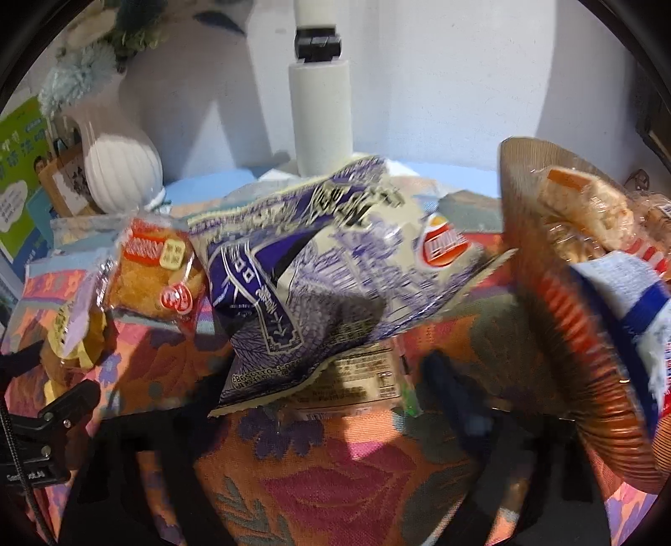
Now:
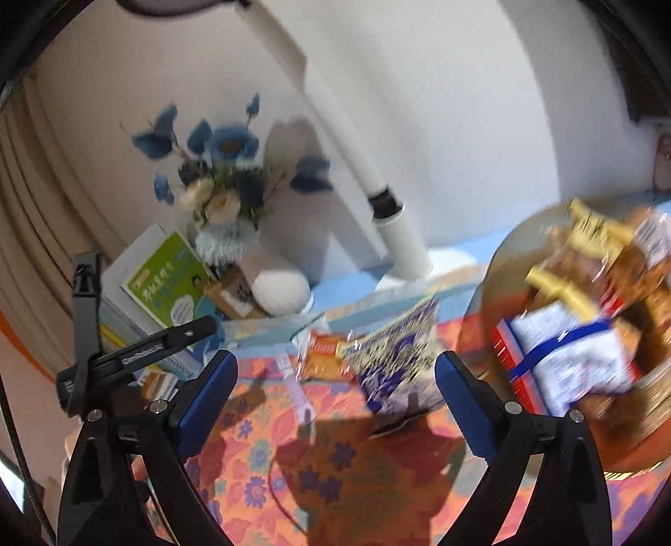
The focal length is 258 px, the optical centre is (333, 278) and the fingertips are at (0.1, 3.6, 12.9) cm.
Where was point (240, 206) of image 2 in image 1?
[113, 25]
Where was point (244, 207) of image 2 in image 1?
[117, 33]
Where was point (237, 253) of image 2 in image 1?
[77, 90]
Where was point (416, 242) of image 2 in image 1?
[344, 120]
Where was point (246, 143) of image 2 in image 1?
out of view
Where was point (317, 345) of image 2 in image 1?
[133, 241]
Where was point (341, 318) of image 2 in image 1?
[196, 212]
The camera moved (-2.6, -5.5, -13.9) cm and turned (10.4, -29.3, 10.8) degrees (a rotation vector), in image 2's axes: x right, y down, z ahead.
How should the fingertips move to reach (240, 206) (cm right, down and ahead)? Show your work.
Same point in image 1: (113, 25)
Lens distortion: too large to triangulate
Depth by eye ~ 31.4 cm
Right of the camera ~ -12.2 cm
Down from the camera ~ -9.5 cm
Offset = (right, down, depth) - fingertips = (-12.2, -9.5, 31.4) - (0.1, 3.6, 12.9) = (-12.3, -13.1, 18.5) cm
Between the fingers? no
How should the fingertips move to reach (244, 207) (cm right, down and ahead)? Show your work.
Same point in image 1: (117, 33)
Lens distortion: too large to triangulate
Depth by eye ~ 32.3 cm
Right of the camera ~ -12.0 cm
Down from the camera ~ -9.6 cm
Offset = (right, down, depth) - fingertips = (-12.0, -9.6, 32.3) - (0.1, 3.6, 12.9) = (-12.1, -13.2, 19.4) cm
Between the fingers? no
